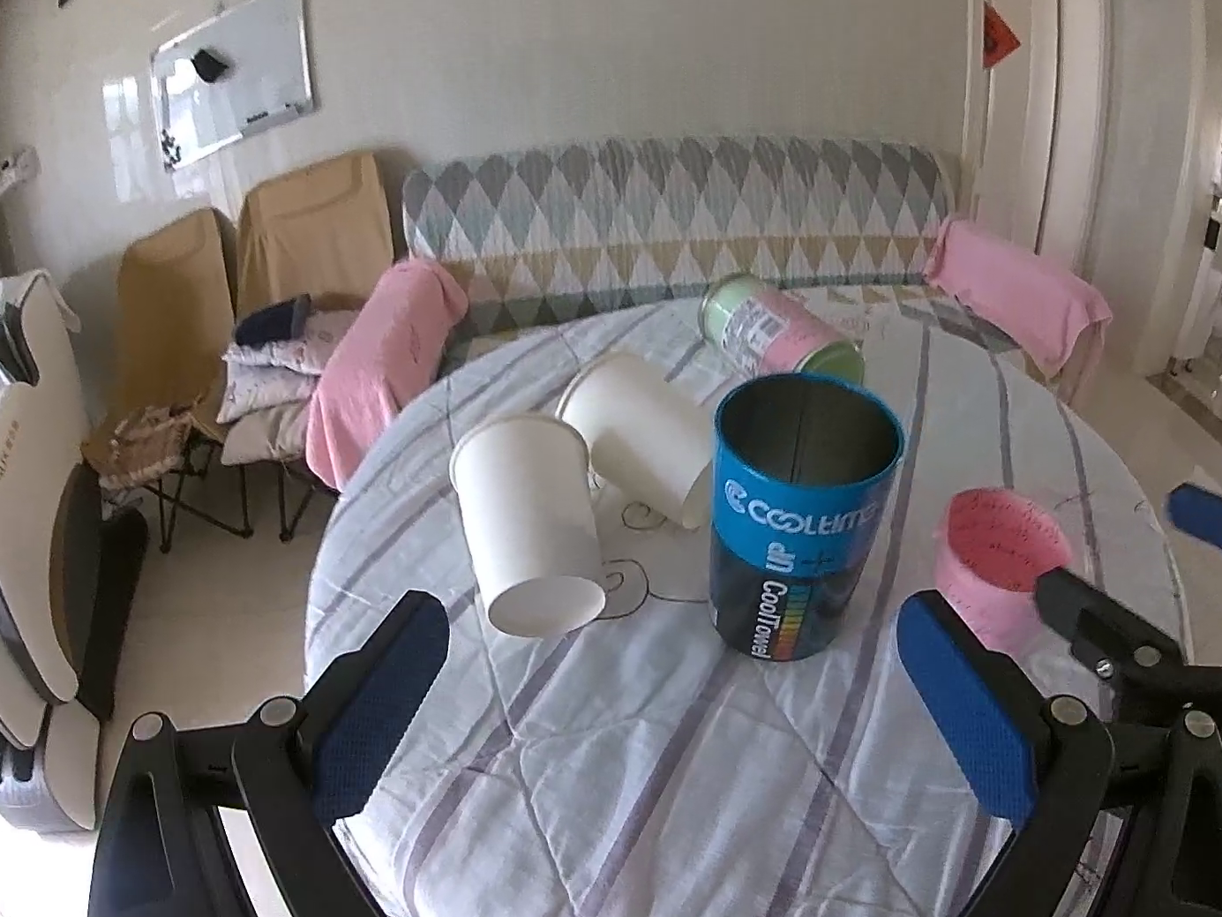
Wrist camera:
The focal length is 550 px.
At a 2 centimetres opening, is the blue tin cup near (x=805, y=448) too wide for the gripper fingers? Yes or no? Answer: Yes
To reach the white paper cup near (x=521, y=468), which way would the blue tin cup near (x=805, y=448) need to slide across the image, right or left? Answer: Left
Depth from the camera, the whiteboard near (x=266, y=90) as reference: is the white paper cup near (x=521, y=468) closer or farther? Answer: Closer
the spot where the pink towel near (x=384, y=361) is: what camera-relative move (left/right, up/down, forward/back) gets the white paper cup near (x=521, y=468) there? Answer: Left 40 centimetres, up 14 centimetres, forward 56 centimetres
